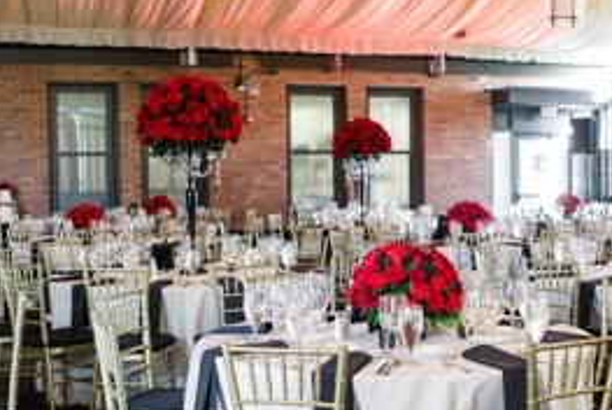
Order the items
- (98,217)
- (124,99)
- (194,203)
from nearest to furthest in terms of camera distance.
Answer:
1. (194,203)
2. (98,217)
3. (124,99)

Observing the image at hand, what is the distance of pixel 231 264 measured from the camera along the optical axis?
7.58 metres

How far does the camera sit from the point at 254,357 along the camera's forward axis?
3959mm

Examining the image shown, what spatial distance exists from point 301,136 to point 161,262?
23.9ft

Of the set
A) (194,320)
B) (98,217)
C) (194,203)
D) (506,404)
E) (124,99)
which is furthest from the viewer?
(124,99)

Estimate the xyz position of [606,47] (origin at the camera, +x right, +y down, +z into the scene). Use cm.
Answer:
(504, -264, 1686)

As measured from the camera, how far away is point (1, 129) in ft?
45.8

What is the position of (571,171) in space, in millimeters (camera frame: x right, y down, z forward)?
(4617, -585, 17443)

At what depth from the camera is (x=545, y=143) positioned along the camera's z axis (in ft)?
56.6

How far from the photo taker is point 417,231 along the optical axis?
35.1 feet

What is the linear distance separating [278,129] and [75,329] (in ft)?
27.7

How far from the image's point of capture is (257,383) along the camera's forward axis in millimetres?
3989

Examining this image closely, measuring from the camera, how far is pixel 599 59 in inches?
674

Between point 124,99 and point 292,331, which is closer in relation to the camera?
point 292,331

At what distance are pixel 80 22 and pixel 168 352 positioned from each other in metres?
8.14

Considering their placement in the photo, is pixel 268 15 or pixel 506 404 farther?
pixel 268 15

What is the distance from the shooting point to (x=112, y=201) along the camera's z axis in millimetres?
14525

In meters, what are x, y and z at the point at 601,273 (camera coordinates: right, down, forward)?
(2.20, 0.51, 7.43)

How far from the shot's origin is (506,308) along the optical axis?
17.6 ft

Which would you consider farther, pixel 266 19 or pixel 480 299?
pixel 266 19

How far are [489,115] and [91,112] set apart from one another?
6308 mm

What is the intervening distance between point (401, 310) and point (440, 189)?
12181 mm

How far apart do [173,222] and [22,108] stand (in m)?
3.81
